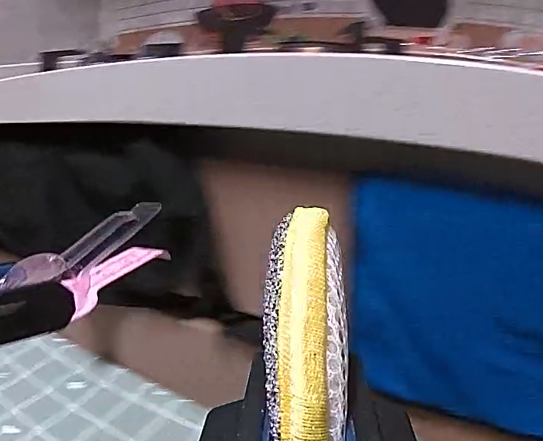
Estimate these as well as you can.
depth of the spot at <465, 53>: 75.8 centimetres
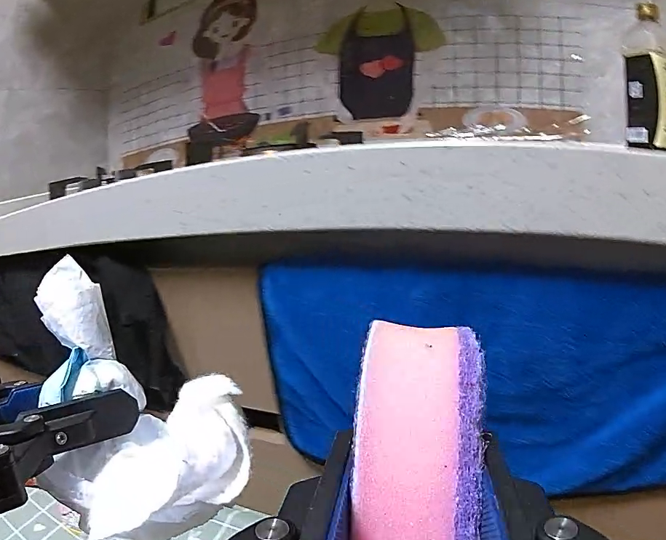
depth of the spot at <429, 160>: 25.3 centimetres
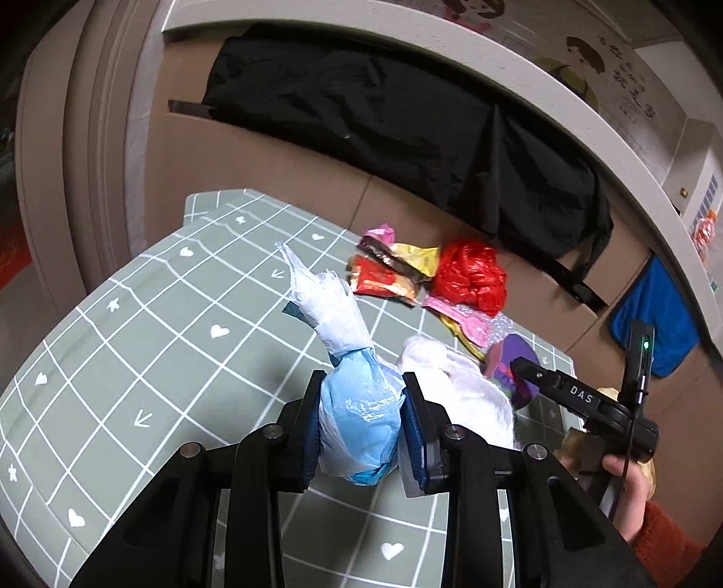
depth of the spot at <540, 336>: 40.2 centimetres
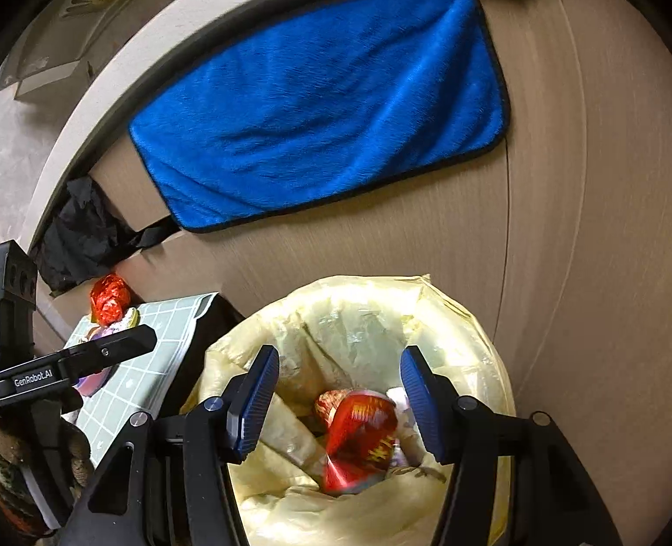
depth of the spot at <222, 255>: 30.5 centimetres
